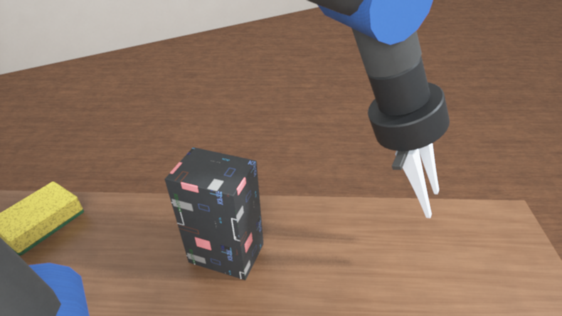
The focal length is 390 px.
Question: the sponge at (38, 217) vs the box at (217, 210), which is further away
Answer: The sponge.

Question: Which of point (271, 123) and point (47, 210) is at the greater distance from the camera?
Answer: Point (271, 123).

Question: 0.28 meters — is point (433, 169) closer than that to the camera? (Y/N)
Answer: N.

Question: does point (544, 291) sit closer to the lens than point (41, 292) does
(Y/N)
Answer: N.

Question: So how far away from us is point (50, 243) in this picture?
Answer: Roughly 0.582 meters.

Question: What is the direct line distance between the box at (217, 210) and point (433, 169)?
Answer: Roughly 0.260 meters.

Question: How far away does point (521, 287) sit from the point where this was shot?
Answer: Roughly 0.504 meters.

